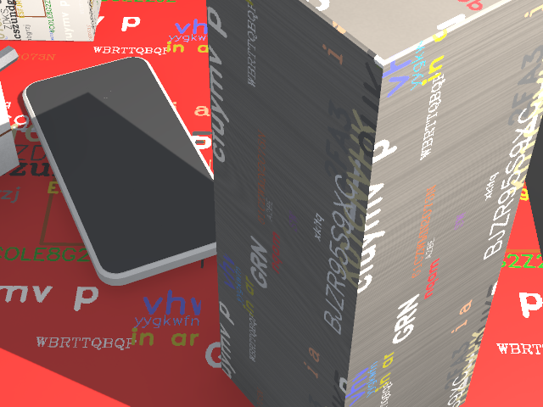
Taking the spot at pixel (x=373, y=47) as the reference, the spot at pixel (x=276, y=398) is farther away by 157 mm.
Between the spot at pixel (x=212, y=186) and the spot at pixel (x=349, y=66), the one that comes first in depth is the spot at pixel (x=349, y=66).
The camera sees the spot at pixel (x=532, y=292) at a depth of 478 mm.
